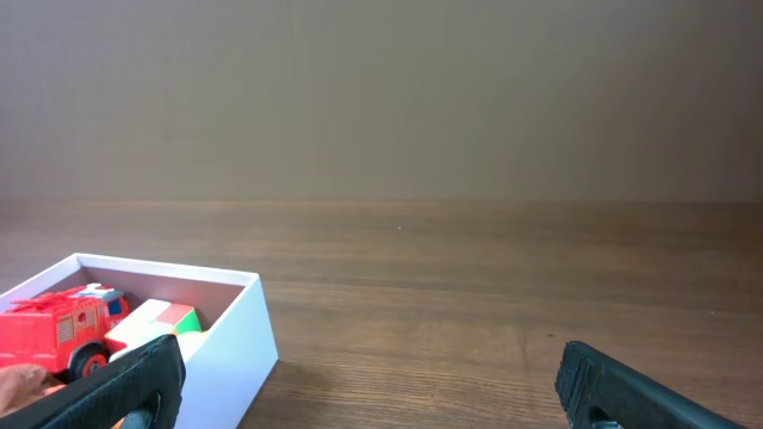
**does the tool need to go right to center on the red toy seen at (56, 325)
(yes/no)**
no

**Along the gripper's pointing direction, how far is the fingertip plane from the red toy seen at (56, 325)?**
approximately 5.5 in

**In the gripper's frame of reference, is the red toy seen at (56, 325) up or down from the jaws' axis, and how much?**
4.5 in down

